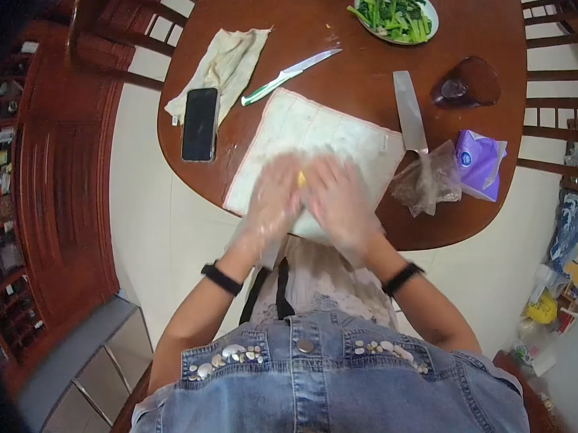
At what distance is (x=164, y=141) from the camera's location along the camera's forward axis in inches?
18.51

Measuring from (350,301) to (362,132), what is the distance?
12.10 inches

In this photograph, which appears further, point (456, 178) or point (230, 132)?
point (230, 132)

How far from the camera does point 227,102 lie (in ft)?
1.386

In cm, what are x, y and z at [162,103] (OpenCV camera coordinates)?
(-29.4, -24.6, 44.3)

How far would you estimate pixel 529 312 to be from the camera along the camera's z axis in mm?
1058

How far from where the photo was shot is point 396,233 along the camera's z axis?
0.440 meters

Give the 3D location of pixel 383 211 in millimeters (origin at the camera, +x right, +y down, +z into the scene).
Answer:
(178, -11, 434)

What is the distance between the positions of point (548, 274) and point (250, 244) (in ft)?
6.825

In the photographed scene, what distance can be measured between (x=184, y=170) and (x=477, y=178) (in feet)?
1.913

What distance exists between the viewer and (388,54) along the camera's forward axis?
0.362 metres

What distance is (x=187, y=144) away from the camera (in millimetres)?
450

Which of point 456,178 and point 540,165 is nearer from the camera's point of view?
point 456,178

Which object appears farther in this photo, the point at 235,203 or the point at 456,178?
the point at 235,203

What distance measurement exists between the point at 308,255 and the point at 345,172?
0.239 m

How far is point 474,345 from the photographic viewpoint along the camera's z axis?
8.82 inches

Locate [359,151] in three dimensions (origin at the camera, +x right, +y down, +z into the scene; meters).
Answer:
(0.127, -0.121, 0.417)

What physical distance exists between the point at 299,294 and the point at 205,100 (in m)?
0.407

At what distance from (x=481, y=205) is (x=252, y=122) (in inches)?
20.22

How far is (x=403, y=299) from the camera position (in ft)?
1.046

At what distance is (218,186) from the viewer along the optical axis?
0.466 m
